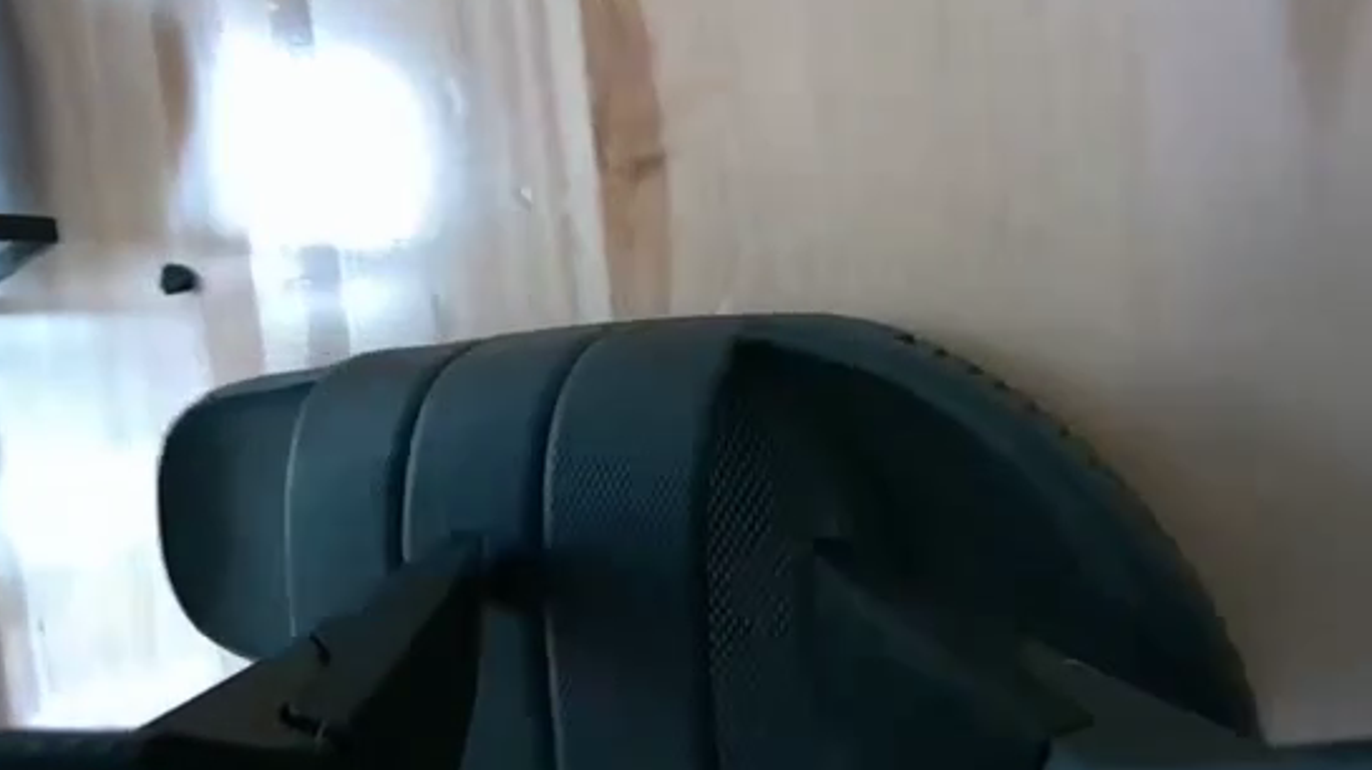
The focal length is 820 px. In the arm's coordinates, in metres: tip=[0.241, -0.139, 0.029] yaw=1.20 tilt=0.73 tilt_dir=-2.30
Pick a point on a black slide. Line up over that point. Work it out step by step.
Black slide: pixel (658, 454)
Spot straight below the gripper: (652, 574)
Error right in the image ≈ 0.005 m
Error up in the image ≈ 0.017 m
Image right, in the arm's axes = (cos(yaw), sin(yaw)) = (cos(1.20), sin(1.20)) = (0.362, 0.932)
Image up, in the arm's axes = (-sin(yaw), cos(yaw)) = (-0.932, 0.362)
Move = error right × image right + error up × image up = 0.005 × (0.362, 0.932) + 0.017 × (-0.932, 0.362) = (-0.014, 0.011) m
Target = tip + move = (0.241, -0.139) + (-0.014, 0.011) = (0.227, -0.128) m
Distance to move = √((-0.014)² + 0.011²) = 0.018 m
Already lined up (within 0.02 m)? 0.018 < 0.02, so yes
